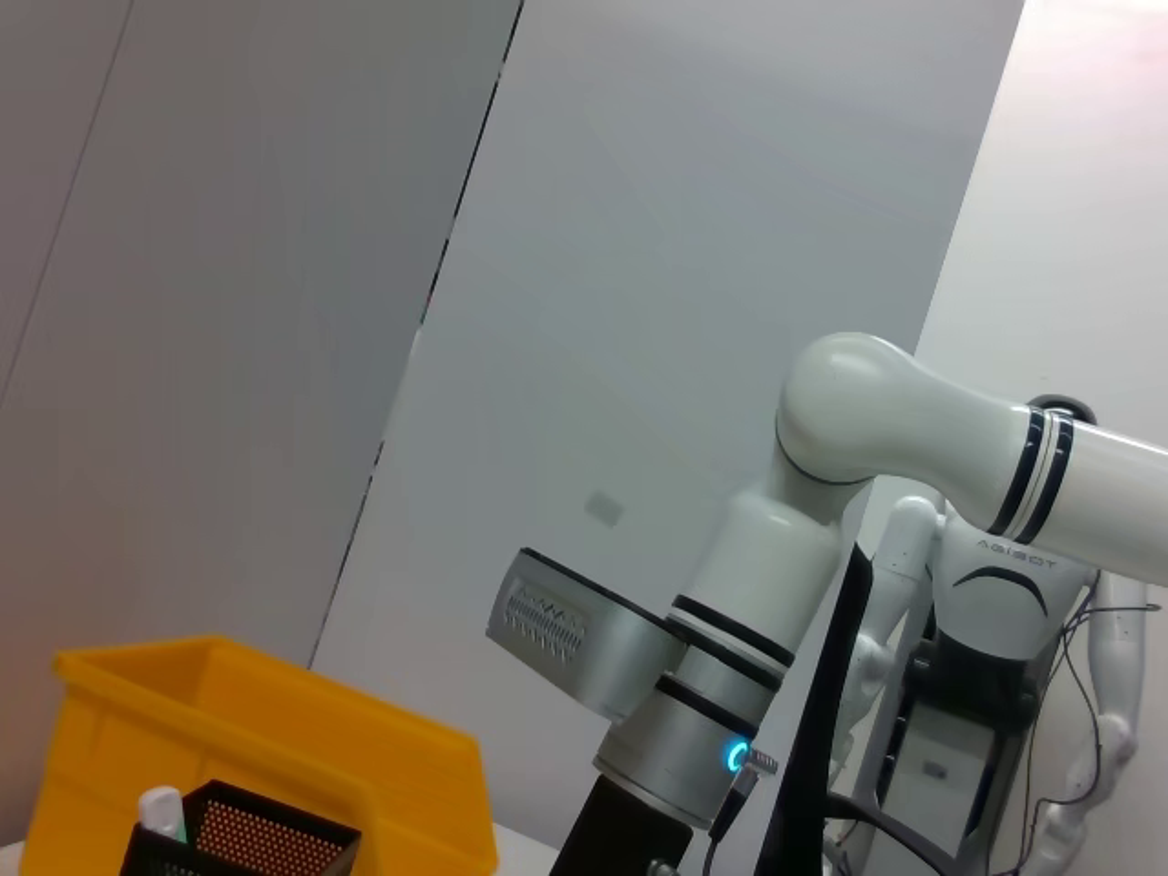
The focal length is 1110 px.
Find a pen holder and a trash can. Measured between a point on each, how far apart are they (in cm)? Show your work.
Pen holder: at (239, 845), depth ≈ 48.2 cm
Trash can: at (276, 749), depth ≈ 51.9 cm
Offset across the image ≈ 3.1 cm
Depth offset = 51.9 − 48.2 = 3.7 cm
Distance = √(offset across the image² + depth offset²) = √(3.1² + 3.7²) = 4.8 cm
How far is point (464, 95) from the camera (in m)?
0.909
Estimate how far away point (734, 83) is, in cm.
90.8
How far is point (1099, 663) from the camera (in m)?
2.142
